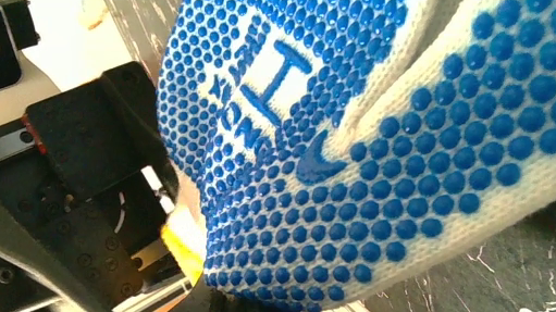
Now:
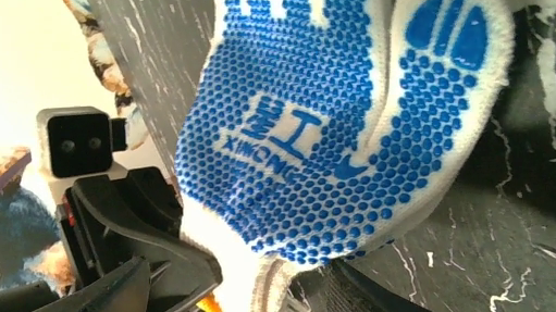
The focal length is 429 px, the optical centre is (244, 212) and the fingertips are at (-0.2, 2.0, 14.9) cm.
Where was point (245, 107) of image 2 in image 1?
[234, 32]
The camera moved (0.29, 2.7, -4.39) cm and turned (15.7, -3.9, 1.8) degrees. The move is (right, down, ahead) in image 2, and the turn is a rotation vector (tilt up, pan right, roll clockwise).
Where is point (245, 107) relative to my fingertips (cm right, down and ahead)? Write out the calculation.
In image 1: (234, 32)
Lens distortion: small
Corrected for the turn = (234, 32) rotated by (-15.7, 3.9, -1.8) degrees = (260, 159)
Shift in y = 159 - 107 = 52 px
Pixels from centre = 159 - 212 = -53 px
Depth = (focal length * move down - pixels from centre * move ahead) / shift = (429 * 2.7 - (-53) * (-4.39)) / 52 = (1158.3 - 232.67) / 52 = 925.63 / 52 = 17.8 cm
Right of the camera = (x - centre x) * depth / focal length = (245 - 244) * 17.8 / 429 = 0.0 cm
Down from the camera = (y - centre y) * depth / focal length = (107 - 212) * 17.8 / 429 = -4.4 cm
From the fingertips = (right, down, depth) - fingertips = (0.0, -4.4, 17.8) - (-0.2, 2.0, 14.9) = (0.2, -6.4, 2.9) cm
Is that point where the fingertips would close? no
